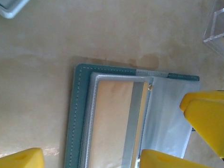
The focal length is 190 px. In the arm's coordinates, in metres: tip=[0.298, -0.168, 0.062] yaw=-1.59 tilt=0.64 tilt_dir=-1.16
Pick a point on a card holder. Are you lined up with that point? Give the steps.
Card holder: at (71, 136)
Where the gripper would land, going straight down: (53, 126)
Offset right in the image ≈ 0.011 m
Offset up in the image ≈ -0.009 m
Image right, in the arm's axes = (cos(yaw), sin(yaw)) = (cos(-1.59), sin(-1.59)) = (-0.019, -1.000)
Image up, in the arm's axes = (-sin(yaw), cos(yaw)) = (1.000, -0.019)
Move = offset right * image right + offset up * image up = 0.011 * (-0.019, -1.000) + (-0.009) * (1.000, -0.019) = (-0.009, -0.011) m
New position = tip + move = (0.298, -0.168) + (-0.009, -0.011) = (0.289, -0.179) m
Length of the move = sqrt((-0.009)^2 + (-0.011)^2) = 0.014 m
Lined up (within 0.02 m)? 0.014 < 0.02, so yes
